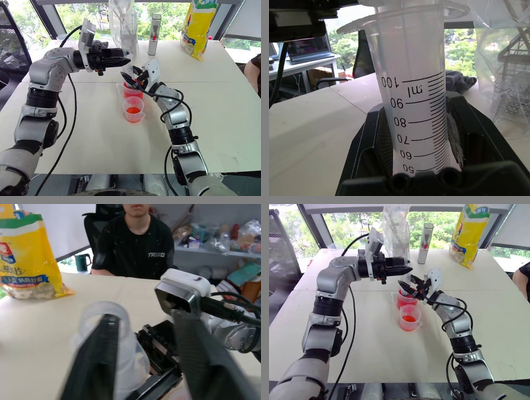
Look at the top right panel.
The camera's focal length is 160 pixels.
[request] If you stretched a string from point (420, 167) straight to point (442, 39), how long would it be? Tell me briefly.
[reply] Straight line: 6.9 cm.
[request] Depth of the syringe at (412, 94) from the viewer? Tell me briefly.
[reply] Roughly 7.5 cm from the viewpoint.
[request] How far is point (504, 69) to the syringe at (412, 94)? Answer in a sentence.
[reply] That's roughly 23.5 cm.
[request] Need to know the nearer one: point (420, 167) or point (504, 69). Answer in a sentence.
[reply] It looks like point (420, 167) is nearer.
